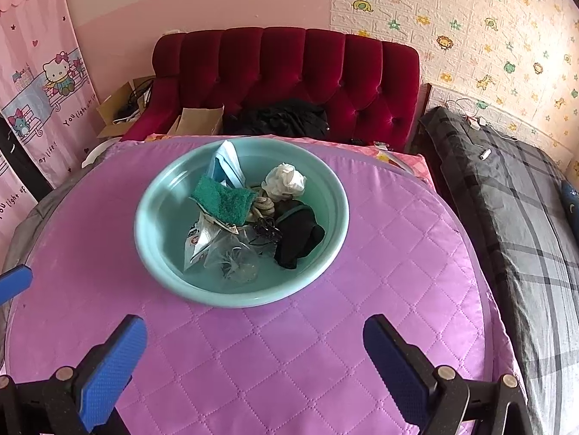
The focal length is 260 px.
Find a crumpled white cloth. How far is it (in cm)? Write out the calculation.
Pixel: (284, 183)
Edges: (270, 170), (298, 197)
Size in the image = √((298 − 270)² + (197 − 170)²) = 39 px
Real size ≈ 5.6 cm
Depth = focal length × real size ÷ size in the image = 260 × 5.6 ÷ 39 = 37.3 cm
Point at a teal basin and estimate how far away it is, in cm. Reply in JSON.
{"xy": [158, 217], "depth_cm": 35.4}
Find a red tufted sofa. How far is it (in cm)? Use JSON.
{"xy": [287, 67], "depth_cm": 95.2}
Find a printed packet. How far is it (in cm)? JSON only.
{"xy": [197, 241], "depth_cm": 32.1}
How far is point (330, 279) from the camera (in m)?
0.353
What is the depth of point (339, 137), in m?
1.097
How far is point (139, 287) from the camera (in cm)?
36.6
